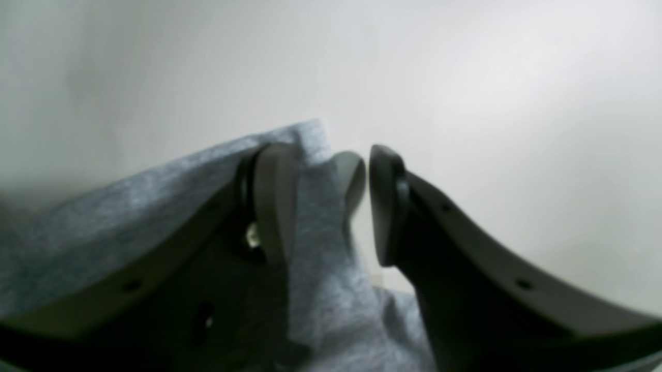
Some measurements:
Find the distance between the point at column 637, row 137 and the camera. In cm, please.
About 12.8 centimetres from the camera.
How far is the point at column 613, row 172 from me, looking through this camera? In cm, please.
The depth is 13.2 centimetres.
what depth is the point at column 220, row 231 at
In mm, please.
It's roughly 74 millimetres from the lens.
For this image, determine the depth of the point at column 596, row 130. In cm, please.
Close to 12.5 centimetres.
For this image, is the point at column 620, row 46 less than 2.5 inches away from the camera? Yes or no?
no
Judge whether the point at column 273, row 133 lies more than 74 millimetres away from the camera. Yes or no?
yes
